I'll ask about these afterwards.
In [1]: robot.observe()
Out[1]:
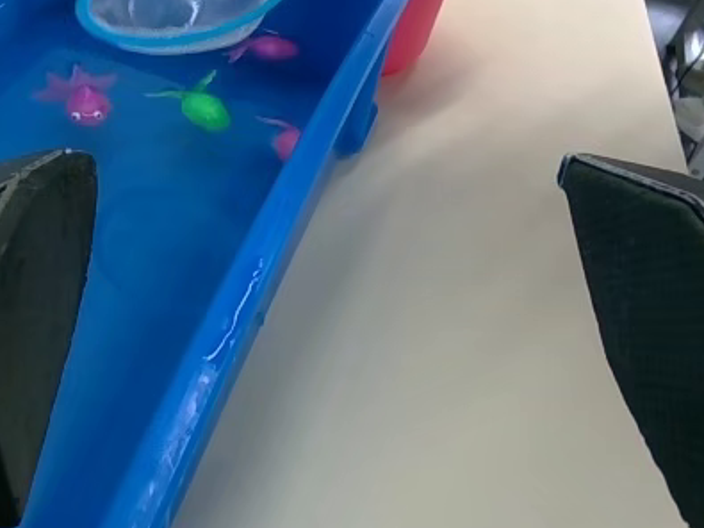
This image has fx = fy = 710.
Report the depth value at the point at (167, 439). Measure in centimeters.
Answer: It's roughly 13.4 cm from the lens.
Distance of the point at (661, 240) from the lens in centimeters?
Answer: It's roughly 7.8 cm from the lens.
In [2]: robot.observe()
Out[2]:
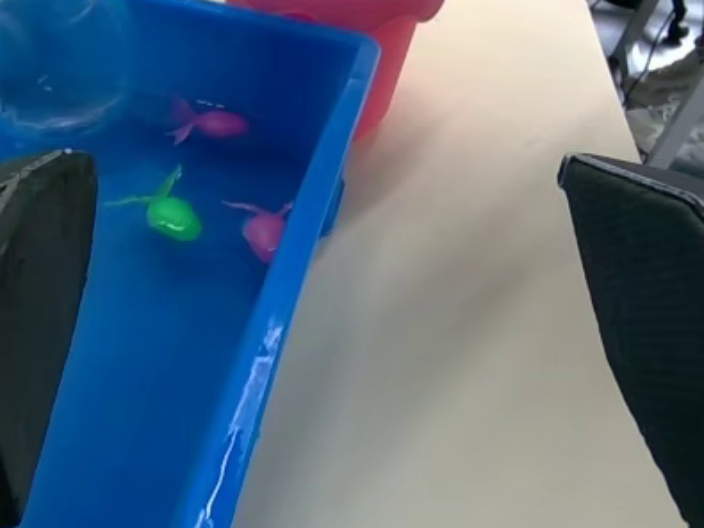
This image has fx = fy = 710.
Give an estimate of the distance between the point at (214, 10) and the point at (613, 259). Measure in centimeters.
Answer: About 22.2 cm.
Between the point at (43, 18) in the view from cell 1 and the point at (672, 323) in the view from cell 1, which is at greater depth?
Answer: The point at (43, 18) in the view from cell 1 lies farther out.
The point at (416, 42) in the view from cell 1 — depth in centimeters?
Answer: It's about 35.5 cm away.
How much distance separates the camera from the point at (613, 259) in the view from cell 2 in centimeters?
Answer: 9.0 cm from the camera.
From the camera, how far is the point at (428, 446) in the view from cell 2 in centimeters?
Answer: Around 23.6 cm.
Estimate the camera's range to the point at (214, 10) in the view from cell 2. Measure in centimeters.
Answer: Roughly 26.7 cm.
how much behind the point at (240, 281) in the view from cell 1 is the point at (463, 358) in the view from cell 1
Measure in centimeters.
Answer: 8.6 cm farther.
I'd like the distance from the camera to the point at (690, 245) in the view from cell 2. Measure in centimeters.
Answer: Roughly 7.3 cm from the viewpoint.
